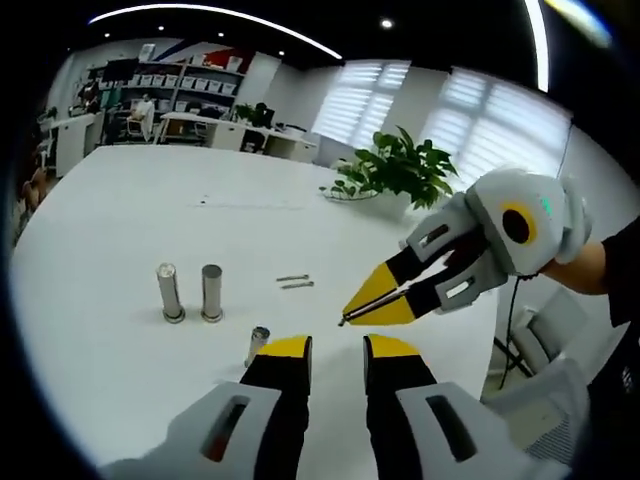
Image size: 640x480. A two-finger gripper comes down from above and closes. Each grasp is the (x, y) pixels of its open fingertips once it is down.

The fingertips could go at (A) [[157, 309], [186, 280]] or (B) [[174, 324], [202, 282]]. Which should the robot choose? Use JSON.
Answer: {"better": "A", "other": "slips"}

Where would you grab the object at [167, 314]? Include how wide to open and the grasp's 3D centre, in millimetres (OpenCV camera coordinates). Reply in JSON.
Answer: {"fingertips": [[151, 296], [188, 291]], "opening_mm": 41, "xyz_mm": [-156, 50, 154]}

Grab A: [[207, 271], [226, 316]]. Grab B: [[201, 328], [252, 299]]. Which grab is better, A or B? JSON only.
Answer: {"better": "A", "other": "misses"}

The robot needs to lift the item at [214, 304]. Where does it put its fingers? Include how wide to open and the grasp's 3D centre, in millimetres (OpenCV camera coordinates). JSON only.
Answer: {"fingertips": [[191, 292], [230, 295]], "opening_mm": 42, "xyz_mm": [-121, 51, 181]}

